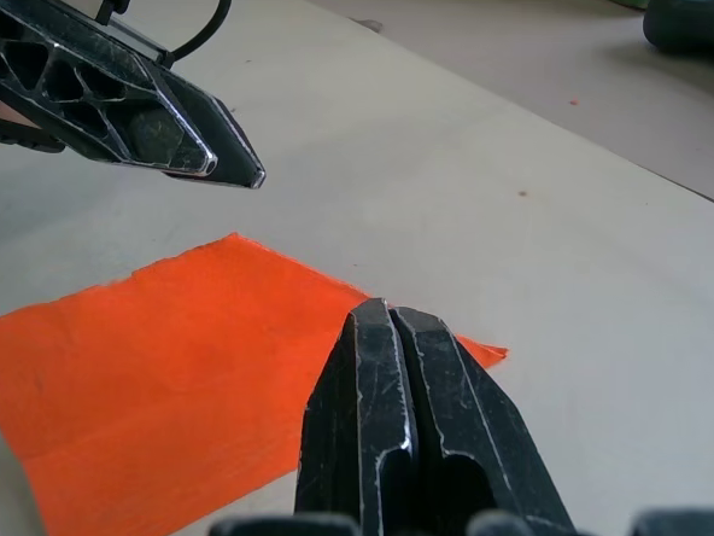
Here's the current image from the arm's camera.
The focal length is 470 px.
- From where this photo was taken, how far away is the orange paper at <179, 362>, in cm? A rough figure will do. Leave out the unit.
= 16
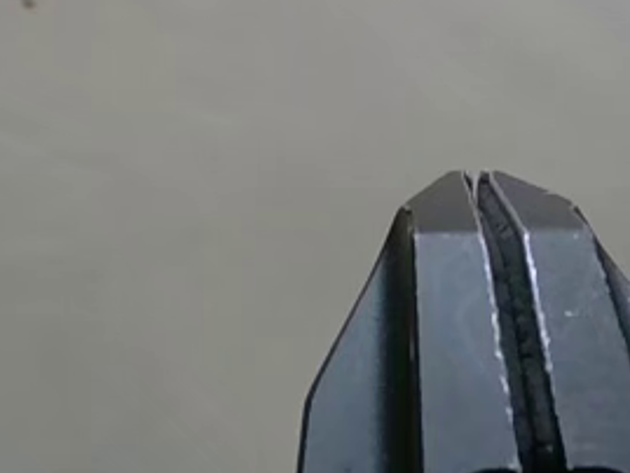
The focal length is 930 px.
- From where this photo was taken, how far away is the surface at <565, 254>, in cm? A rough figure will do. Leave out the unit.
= 7
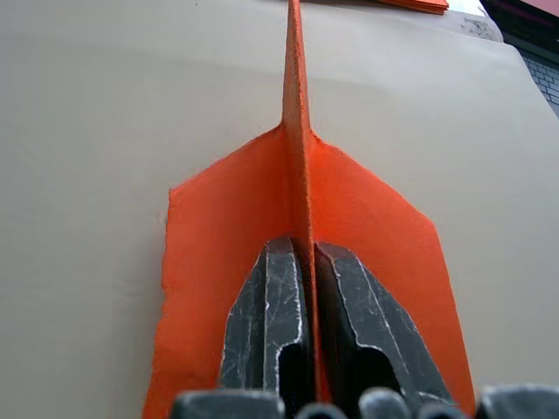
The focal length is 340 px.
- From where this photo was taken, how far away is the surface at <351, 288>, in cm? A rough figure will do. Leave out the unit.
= 7
